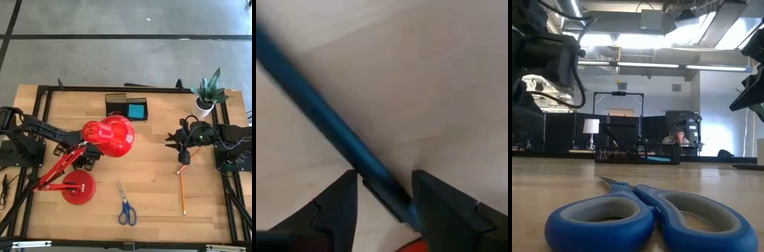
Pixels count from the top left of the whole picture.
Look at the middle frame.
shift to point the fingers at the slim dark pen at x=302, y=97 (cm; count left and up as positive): [3, 4]
